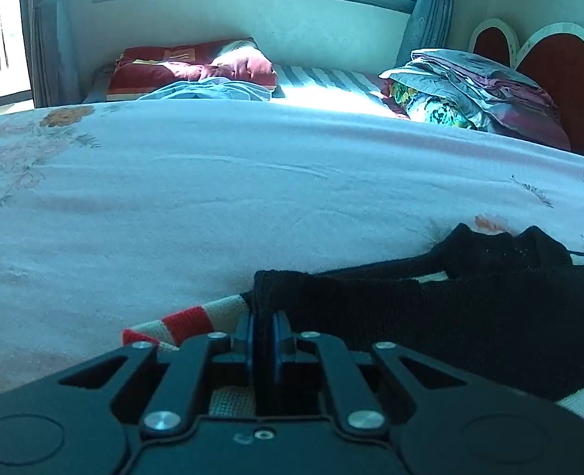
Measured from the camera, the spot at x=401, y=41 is 161.0 centimeters away.
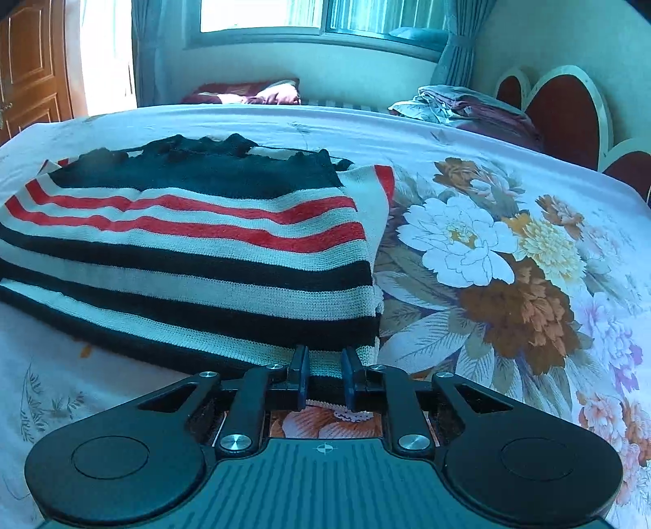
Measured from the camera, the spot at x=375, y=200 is 26.6 centimeters away.
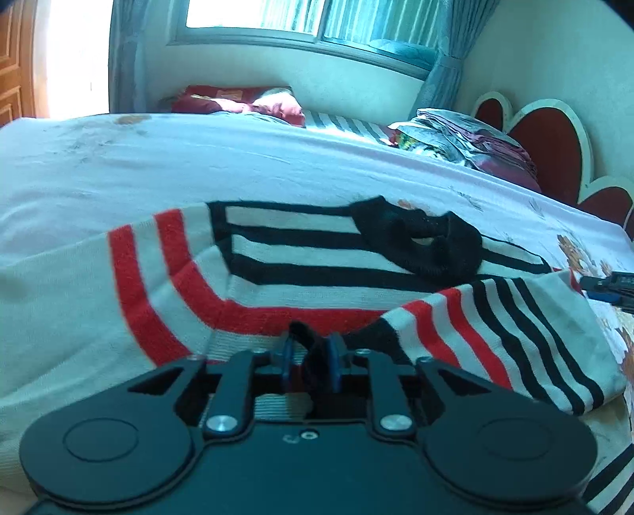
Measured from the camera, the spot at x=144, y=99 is 133.9 centimeters away.
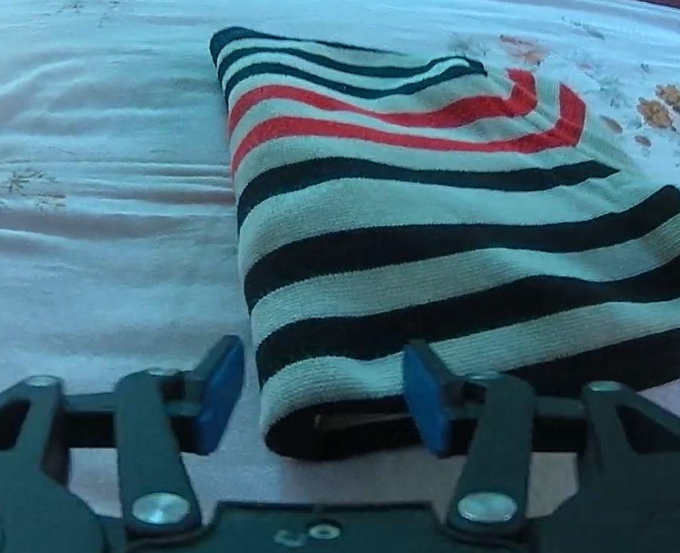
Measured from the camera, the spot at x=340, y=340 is 19.4 centimeters away.
